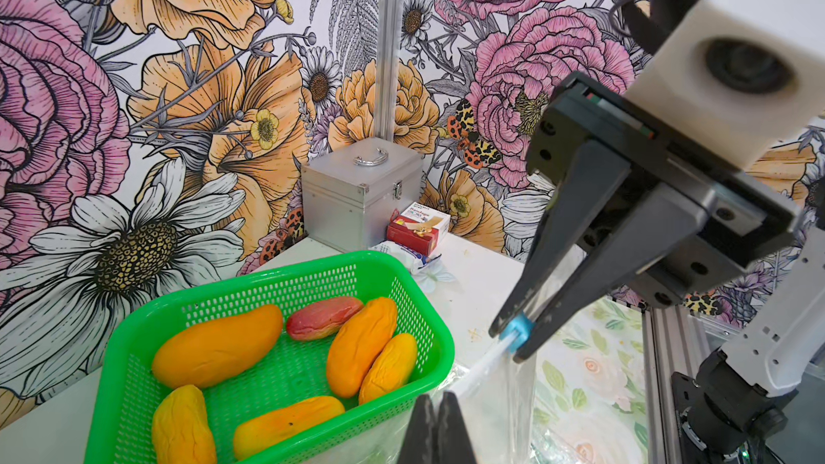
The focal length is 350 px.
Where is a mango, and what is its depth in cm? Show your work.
Position in the image: (215, 350)
Endpoints: (208, 321), (232, 376)
Size in pixels = √((232 − 208)² + (376 − 321)²) = 60 px
True size ≈ 7.6 cm
Depth = focal length × true size ÷ size in pixels = 350 × 7.6 ÷ 60 = 44.3 cm
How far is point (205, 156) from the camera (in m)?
0.518
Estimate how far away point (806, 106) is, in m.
0.084
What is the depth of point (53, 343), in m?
0.420
